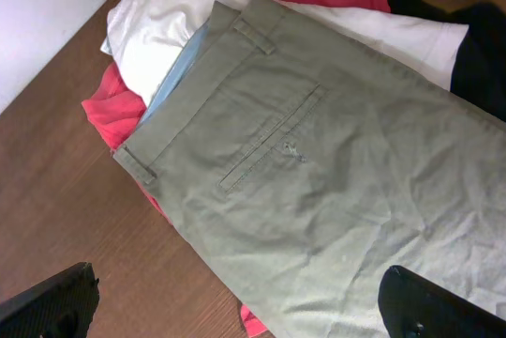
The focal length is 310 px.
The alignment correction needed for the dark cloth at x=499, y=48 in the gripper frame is 9 inches to the right and 2 inches up.
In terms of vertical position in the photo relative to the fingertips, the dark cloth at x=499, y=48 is further up.
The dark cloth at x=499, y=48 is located 13 inches from the end effector's fingertips.
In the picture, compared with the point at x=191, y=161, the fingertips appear lower.
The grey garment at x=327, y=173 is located 8 inches from the end effector's fingertips.
